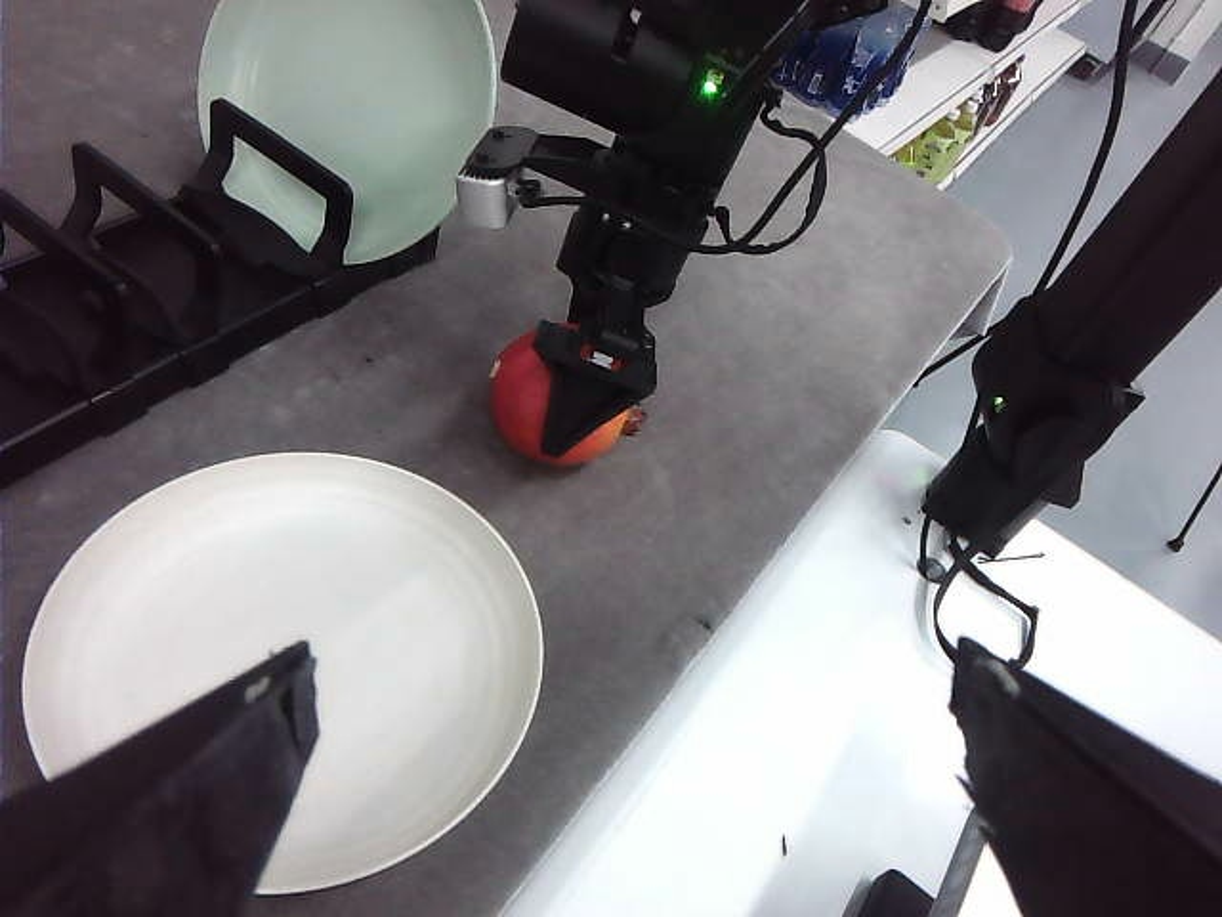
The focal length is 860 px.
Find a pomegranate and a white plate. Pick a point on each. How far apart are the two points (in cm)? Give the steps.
Pomegranate: at (520, 371), depth: about 46.6 cm
White plate: at (252, 554), depth: about 40.7 cm
Gap across the image: about 14.9 cm
Depth gap = 46.6 - 40.7 = 5.9 cm
Total distance = sqrt(gap across the image^2 + depth gap^2) = sqrt(14.9^2 + 5.9^2) = 16.0 cm
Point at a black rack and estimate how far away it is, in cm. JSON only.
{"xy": [125, 314], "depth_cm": 40.5}
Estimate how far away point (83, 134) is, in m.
0.571
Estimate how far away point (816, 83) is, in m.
1.778
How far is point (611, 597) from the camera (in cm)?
45.8
